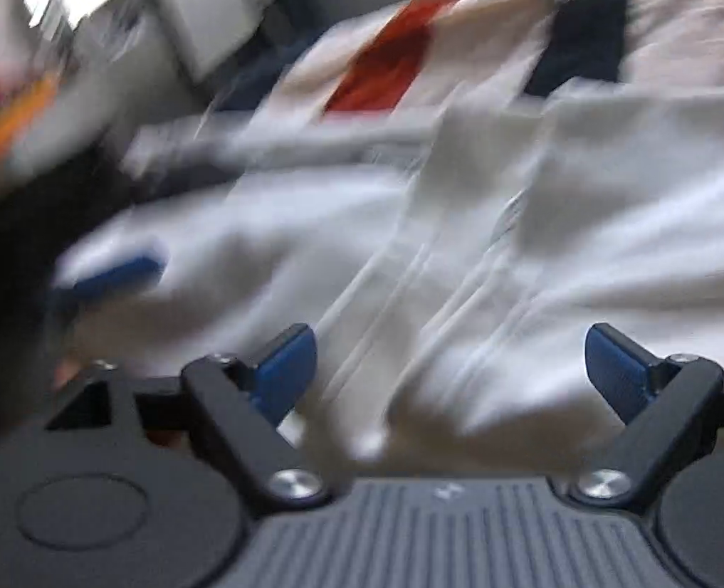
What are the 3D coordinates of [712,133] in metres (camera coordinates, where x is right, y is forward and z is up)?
(0.187, 0.231, 0.083)

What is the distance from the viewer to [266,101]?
58.4 centimetres

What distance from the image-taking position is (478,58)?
17.92 inches

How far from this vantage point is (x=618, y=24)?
0.397 metres

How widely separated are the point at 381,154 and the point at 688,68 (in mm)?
248

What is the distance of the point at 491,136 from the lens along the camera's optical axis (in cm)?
30.3

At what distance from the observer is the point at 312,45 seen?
2.055 feet

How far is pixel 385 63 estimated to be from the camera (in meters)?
0.512

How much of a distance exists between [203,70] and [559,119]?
132.0 cm

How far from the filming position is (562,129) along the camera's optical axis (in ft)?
0.903

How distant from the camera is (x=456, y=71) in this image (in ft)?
1.493

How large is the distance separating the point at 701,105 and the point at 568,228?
0.109 metres

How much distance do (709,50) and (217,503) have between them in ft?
1.464

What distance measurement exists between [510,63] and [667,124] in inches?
8.64

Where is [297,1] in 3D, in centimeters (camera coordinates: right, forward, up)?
(-29.3, 187.3, 113.7)

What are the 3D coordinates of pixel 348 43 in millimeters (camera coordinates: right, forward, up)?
(-23, 572, 288)

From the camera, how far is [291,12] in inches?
74.08

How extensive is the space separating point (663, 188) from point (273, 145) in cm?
31.8
